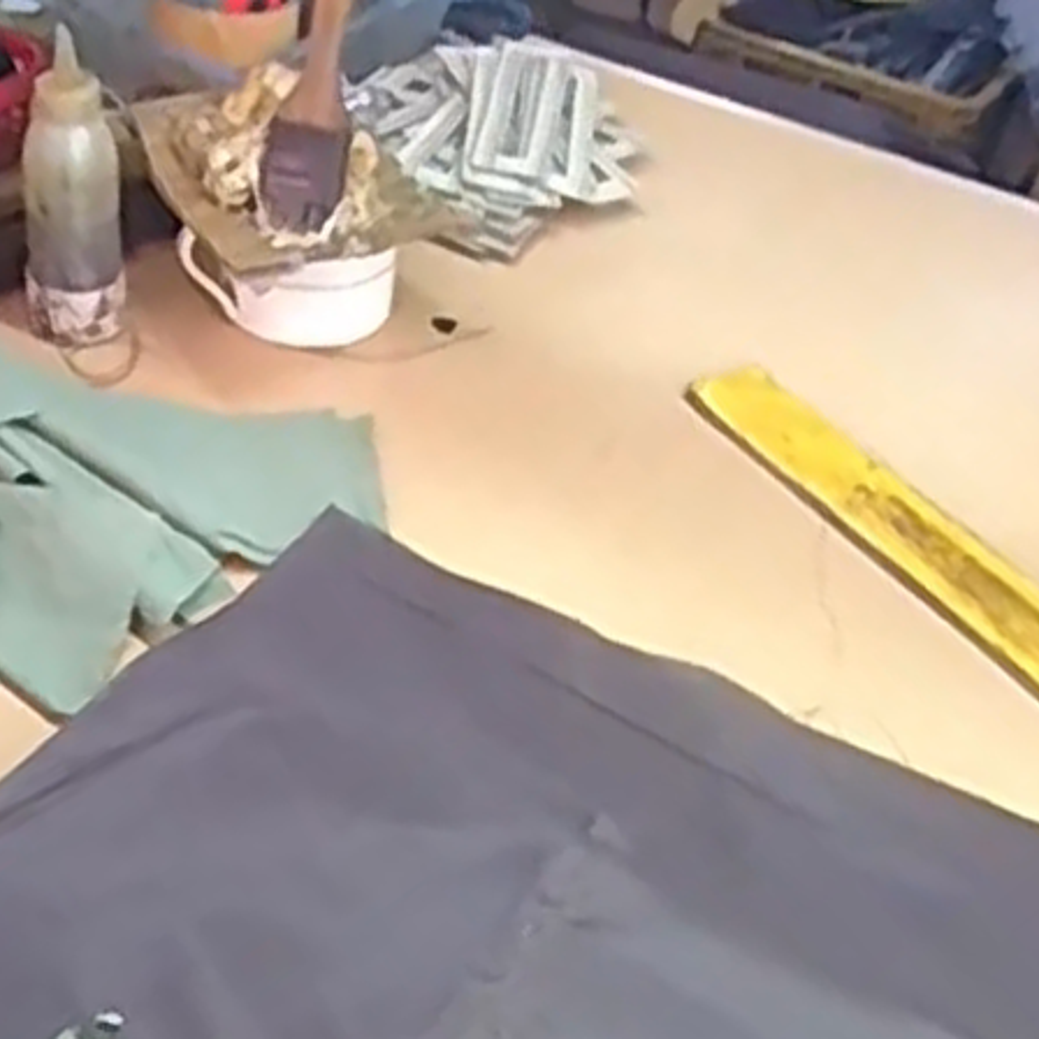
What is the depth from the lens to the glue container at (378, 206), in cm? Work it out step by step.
Edge pixels: (131, 106), (388, 320)
True span across the line of sight ≈ 15.8 cm
Span in the image = √((388 − 131)² + (320 − 106)²) = 334 px
Focal length ≈ 1540 px
Distance = focal length × true span ÷ span in the image = 1540 × 15.8 ÷ 334 = 72.9 cm
